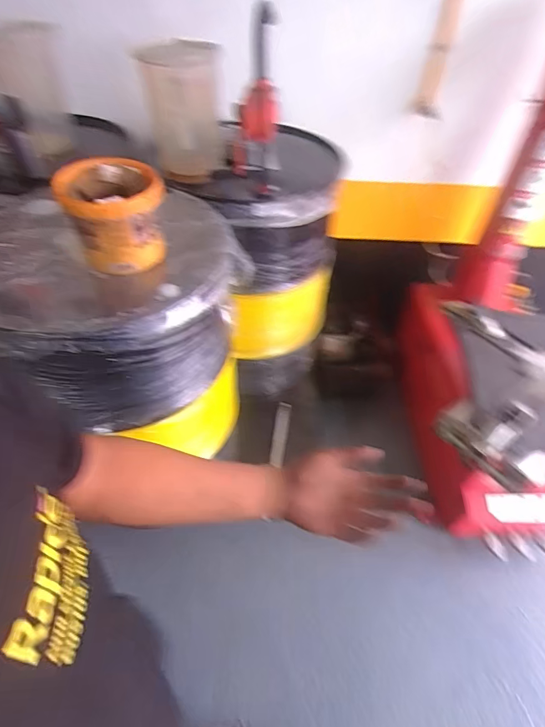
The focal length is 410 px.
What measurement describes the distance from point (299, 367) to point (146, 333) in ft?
2.86

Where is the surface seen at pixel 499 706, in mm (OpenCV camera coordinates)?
(679, 1025, 1222)

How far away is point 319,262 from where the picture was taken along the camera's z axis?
4.276 ft

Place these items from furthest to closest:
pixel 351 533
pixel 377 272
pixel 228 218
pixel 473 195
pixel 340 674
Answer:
pixel 377 272 → pixel 473 195 → pixel 340 674 → pixel 228 218 → pixel 351 533

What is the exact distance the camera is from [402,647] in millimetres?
1298

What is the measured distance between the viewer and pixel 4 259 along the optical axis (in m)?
0.83

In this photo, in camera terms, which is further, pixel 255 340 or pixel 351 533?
pixel 255 340

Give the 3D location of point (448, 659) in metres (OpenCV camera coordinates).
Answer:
(0.561, 0.941, 1.301)

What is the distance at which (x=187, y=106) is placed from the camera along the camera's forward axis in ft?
3.20

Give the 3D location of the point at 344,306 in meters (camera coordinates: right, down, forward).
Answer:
(0.340, -0.270, 1.922)

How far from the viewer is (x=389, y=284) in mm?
1854

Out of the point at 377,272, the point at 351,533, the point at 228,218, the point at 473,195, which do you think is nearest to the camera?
the point at 351,533

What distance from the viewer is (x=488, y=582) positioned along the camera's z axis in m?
1.46

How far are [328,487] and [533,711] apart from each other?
1329 mm

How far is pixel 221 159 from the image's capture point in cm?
116.4

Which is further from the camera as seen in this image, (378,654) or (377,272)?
(377,272)

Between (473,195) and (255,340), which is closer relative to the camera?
(255,340)

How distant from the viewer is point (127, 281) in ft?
2.65

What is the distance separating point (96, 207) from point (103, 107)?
0.83 meters

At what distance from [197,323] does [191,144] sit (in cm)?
59.3

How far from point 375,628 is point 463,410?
2.513ft

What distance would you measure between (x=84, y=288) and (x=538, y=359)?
127.5 cm

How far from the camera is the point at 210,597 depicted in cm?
136.9
